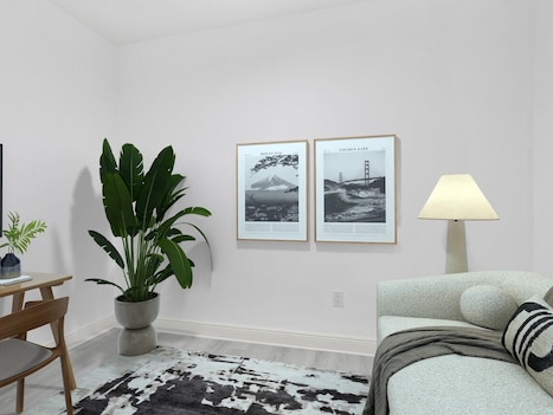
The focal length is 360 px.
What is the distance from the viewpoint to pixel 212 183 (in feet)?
10.6

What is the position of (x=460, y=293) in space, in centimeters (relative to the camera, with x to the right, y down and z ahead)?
(101, 47, 202)

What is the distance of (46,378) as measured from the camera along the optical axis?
7.71 feet

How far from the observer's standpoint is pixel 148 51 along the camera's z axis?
3.40 meters

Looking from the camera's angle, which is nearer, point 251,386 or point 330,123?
point 251,386

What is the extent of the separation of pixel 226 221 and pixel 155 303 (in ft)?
2.93

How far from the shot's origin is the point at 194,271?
327 centimetres

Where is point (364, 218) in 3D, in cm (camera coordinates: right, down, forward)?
(68, 8, 284)

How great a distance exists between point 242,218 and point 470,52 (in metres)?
2.17

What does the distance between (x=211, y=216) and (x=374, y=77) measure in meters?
1.81

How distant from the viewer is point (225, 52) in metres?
3.16

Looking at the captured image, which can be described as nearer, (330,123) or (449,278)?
(449,278)

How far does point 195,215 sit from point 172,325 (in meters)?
1.05

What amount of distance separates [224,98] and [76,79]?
1290 mm

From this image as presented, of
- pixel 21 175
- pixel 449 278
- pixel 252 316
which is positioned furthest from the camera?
pixel 252 316

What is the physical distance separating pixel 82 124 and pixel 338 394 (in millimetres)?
2942

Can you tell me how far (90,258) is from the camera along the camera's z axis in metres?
3.20

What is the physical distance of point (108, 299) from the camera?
3.42 m

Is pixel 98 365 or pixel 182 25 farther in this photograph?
pixel 182 25

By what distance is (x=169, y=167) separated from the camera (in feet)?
9.28

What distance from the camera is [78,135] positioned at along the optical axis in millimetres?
3045

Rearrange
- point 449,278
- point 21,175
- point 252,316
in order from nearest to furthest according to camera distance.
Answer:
point 449,278 < point 21,175 < point 252,316

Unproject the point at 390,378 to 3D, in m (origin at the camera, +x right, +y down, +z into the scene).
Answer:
(0.45, 0.69, 1.47)
